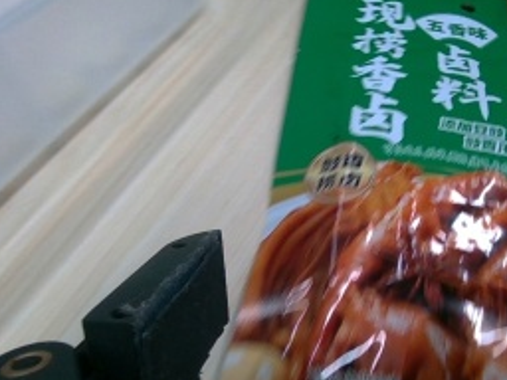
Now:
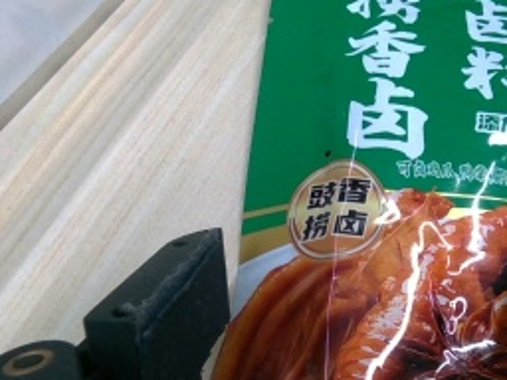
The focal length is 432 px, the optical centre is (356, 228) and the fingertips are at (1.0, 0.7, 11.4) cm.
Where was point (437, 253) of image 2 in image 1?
[409, 200]
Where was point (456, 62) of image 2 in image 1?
[428, 85]
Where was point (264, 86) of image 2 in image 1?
[293, 91]
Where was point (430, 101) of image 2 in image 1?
[408, 109]
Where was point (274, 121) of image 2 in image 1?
[299, 115]
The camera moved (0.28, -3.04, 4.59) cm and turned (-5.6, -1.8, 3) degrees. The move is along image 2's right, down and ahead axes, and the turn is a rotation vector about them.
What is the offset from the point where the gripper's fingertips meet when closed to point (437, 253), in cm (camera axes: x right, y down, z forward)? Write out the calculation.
In image 1: (409, 200)
Lens distortion: small
Corrected for the turn = (409, 200) rotated by (5.6, 1.8, -3) degrees = (421, 154)
Parallax in y = 154 − 253 = -99 px
Pixels from centre = 154 − 228 = -74 px
Depth = (focal length × move down − pixels from centre × move ahead) / parallax = (432 × (-3.04) − (-74) × 4.59) / (-99) = (-1313.28 − (-339.66)) / (-99) = -973.62 / (-99) = 9.8 cm
Right of the camera = (x − centre x) × depth / focal length = (437 − 356) × 9.8 / 432 = 1.8 cm
Down from the camera = (y − centre y) × depth / focal length = (253 − 228) × 9.8 / 432 = 0.6 cm
From the fingertips = (right, down, depth) − fingertips = (1.8, 0.6, 9.8) − (1.0, 0.7, 11.4) = (0.8, -0.1, -1.6) cm
If I closed now, would that point be between the fingertips? yes
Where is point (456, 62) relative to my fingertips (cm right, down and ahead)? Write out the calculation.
In image 1: (428, 85)
Lens distortion: small
Corrected for the turn = (428, 85) rotated by (5.6, 1.8, -3) degrees = (436, 31)
Parallax in y = 31 − 62 = -31 px
Pixels from centre = 31 − 228 = -197 px
Depth = (focal length × move down − pixels from centre × move ahead) / parallax = (432 × (-3.04) − (-197) × 4.59) / (-31) = (-1313.28 − (-904.23)) / (-31) = -409.05 / (-31) = 13.2 cm
Right of the camera = (x − centre x) × depth / focal length = (456 − 356) × 13.2 / 432 = 3.1 cm
Down from the camera = (y − centre y) × depth / focal length = (62 − 228) × 13.2 / 432 = -5.1 cm
From the fingertips = (right, down, depth) − fingertips = (3.1, -5.1, 13.2) − (1.0, 0.7, 11.4) = (2.1, -5.8, 1.8) cm
If I closed now, would that point be between the fingertips? no
